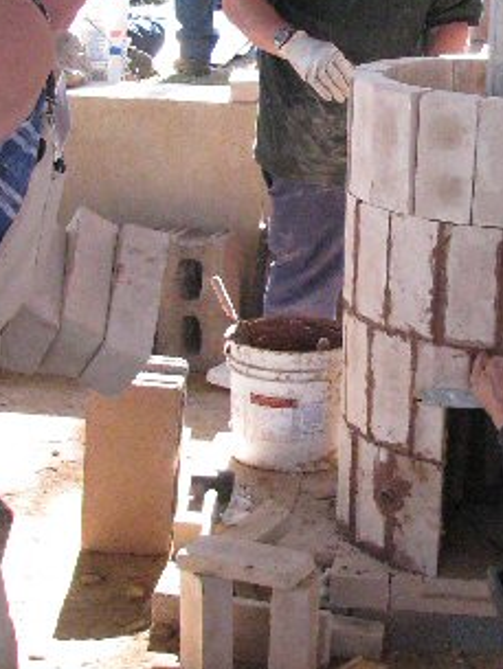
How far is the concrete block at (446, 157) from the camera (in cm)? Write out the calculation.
Edge pixels: (450, 91), (440, 221)
Real size ~ 30.9 cm
Size in the image = sqrt((450 - 440)**2 + (221 - 91)**2) = 130 px
Focal length ~ 1720 px
Depth = focal length * real size / size in the image = 1720 * 30.9 / 130 = 408.8 cm
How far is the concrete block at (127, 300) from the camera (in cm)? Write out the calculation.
Edge pixels: (140, 225), (108, 395)
Real size ~ 35.0 cm
Size in the image = sqrt((140 - 108)**2 + (395 - 225)**2) = 173 px
Depth = focal length * real size / size in the image = 1720 * 35.0 / 173 = 348.0 cm
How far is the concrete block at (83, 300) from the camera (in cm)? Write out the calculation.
Edge pixels: (90, 211), (77, 386)
Real size ~ 35.3 cm
Size in the image = sqrt((90 - 77)**2 + (386 - 211)**2) = 175 px
Depth = focal length * real size / size in the image = 1720 * 35.3 / 175 = 346.9 cm
